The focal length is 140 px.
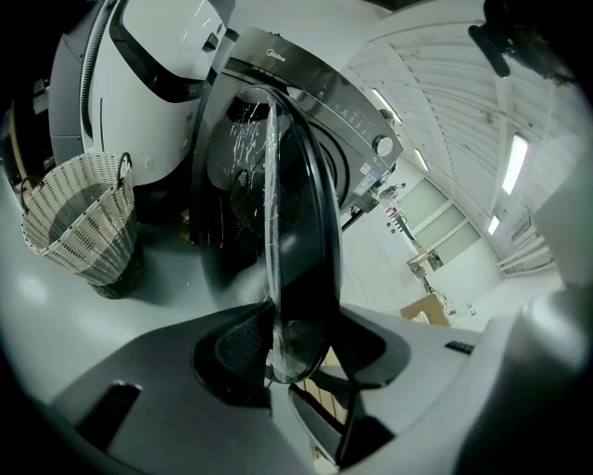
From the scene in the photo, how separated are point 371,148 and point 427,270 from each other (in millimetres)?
5076

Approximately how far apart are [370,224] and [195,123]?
3496mm

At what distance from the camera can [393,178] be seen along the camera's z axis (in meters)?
4.92

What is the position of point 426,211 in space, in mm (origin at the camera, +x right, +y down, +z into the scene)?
(4861, -940, 4206)

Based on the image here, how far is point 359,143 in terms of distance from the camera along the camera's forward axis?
35.4 centimetres

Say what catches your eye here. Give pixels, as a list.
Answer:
- white appliance [149,83]
- machine [238,176]

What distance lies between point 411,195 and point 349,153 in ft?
20.30

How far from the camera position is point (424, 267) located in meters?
3.50

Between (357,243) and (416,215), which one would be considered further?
(416,215)

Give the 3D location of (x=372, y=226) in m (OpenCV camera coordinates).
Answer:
(1.770, -0.235, 3.128)

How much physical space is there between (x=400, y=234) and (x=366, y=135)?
124.78 inches

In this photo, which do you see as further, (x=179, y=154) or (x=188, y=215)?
(x=188, y=215)

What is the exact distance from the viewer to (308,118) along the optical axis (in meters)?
0.29

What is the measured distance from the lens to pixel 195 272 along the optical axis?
563 millimetres

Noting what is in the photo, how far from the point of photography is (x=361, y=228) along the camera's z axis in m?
2.84

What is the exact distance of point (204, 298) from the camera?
1.750ft

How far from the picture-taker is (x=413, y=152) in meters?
3.58

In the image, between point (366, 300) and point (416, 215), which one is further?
point (416, 215)
